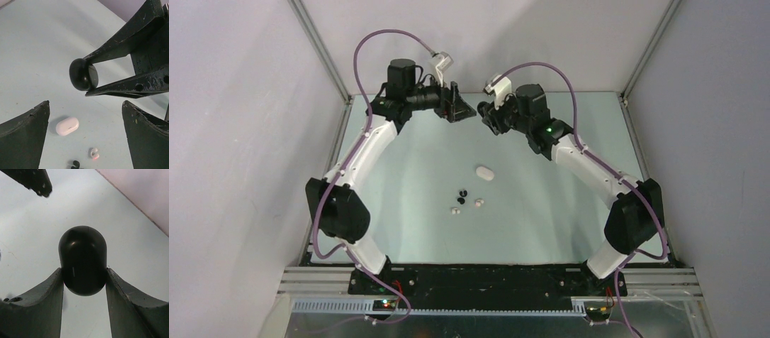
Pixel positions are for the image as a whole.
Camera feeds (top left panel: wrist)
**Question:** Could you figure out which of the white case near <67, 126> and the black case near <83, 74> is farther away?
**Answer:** the white case

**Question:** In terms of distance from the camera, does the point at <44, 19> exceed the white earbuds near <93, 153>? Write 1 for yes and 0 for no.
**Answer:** 1

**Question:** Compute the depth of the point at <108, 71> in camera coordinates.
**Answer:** approx. 56.4 cm

